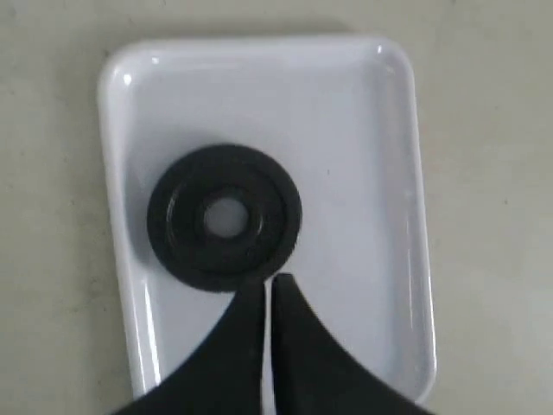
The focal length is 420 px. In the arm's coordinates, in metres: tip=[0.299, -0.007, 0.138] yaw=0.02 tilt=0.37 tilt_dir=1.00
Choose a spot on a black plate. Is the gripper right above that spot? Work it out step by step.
Black plate: pixel (223, 217)
Where the gripper would land: (221, 228)
Offset right in the picture ≈ 0.001 m
Offset up in the picture ≈ 0.007 m
Picture right, in the arm's axes = (cos(yaw), sin(yaw)) = (cos(0.02), sin(0.02)) = (1.000, 0.020)
Picture up, in the arm's axes = (-sin(yaw), cos(yaw)) = (-0.020, 1.000)
Move = offset right · picture right + offset up · picture up = 0.001 · (1.000, 0.020) + 0.007 · (-0.020, 1.000) = (0.001, 0.007) m
Goal = tip + move = (0.299, -0.007) + (0.001, 0.007) = (0.300, 0.000) m
Distance to move = √(0.001² + 0.007²) = 0.007 m
Lined up (within 0.02 m)? 0.007 < 0.02, so yes
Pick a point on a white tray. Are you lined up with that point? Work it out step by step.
White tray: pixel (363, 173)
Where the gripper would land: (221, 228)
Offset right in the picture ≈ 0.093 m
Offset up in the picture ≈ 0.035 m
Picture right, in the arm's axes = (cos(yaw), sin(yaw)) = (cos(0.02), sin(0.02)) = (1.000, 0.020)
Picture up, in the arm's axes = (-sin(yaw), cos(yaw)) = (-0.020, 1.000)
Move = offset right · picture right + offset up · picture up = 0.093 · (1.000, 0.020) + 0.035 · (-0.020, 1.000) = (0.092, 0.037) m
Goal = tip + move = (0.299, -0.007) + (0.092, 0.037) = (0.391, 0.030) m
Distance to move = √(0.092² + 0.037²) = 0.099 m
Lined up (within 0.02 m)? 0.099 ≥ 0.02, so no
